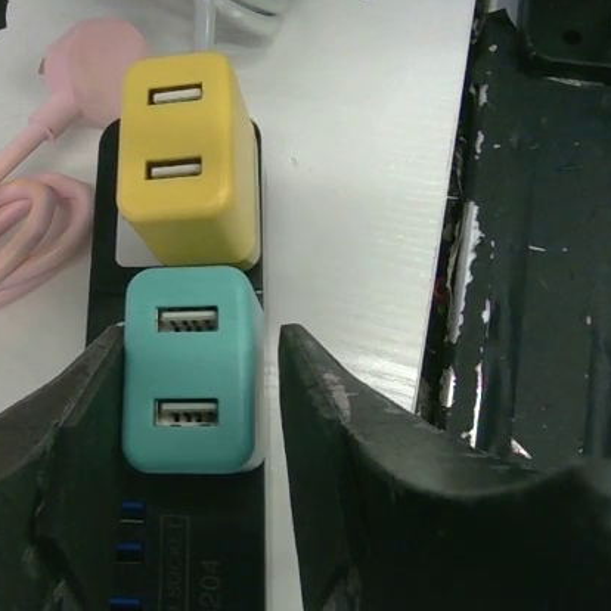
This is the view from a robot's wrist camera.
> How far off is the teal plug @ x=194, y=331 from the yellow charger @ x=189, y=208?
Roughly 25 mm.
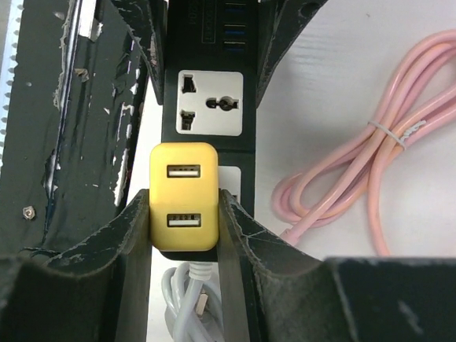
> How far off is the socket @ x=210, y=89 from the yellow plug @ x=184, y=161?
Roughly 61 mm.
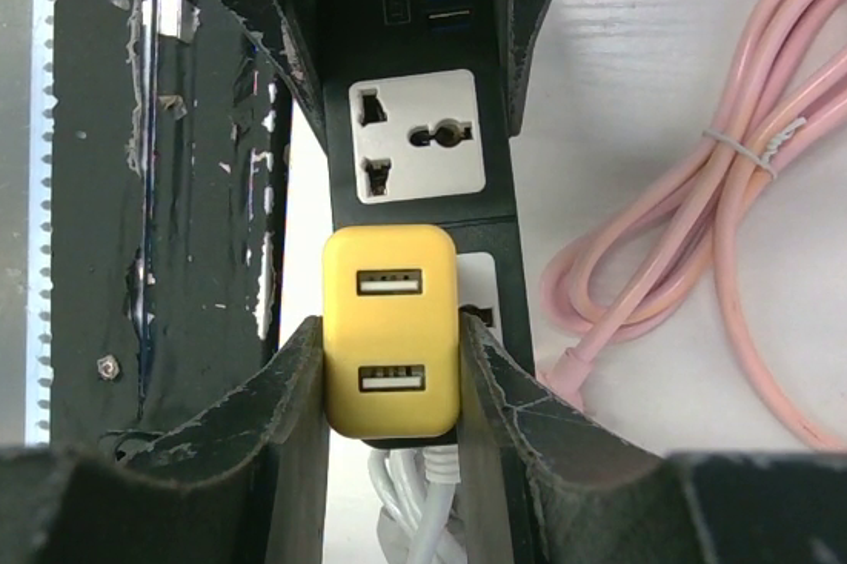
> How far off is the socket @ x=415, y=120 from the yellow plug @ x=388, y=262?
Roughly 62 mm.
